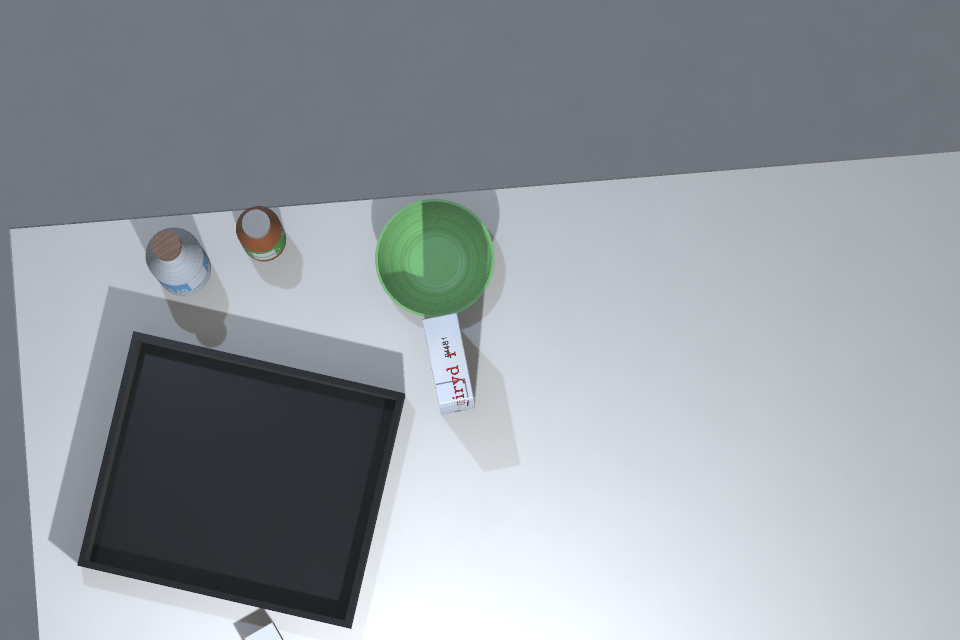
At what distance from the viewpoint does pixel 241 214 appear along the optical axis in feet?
13.204

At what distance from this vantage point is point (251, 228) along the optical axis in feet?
13.059

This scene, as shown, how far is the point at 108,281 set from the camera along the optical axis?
13.525ft

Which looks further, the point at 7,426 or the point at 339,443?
the point at 7,426

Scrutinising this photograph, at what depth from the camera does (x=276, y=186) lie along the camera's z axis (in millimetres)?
5039

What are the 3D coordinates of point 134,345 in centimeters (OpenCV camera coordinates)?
(-37.6, 2.8, 407.0)

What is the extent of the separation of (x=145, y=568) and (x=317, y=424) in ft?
0.803

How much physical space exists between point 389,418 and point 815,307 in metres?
0.484

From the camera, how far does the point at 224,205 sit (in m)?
5.037

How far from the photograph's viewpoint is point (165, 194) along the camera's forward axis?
198.38 inches

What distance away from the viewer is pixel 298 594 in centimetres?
408.6

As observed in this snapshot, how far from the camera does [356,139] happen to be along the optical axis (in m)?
5.045

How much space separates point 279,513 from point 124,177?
1061 millimetres

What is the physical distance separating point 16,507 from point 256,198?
0.524 meters

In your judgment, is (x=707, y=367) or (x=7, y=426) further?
(x=7, y=426)

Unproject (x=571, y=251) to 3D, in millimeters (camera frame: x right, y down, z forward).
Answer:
(101, -75, 4124)
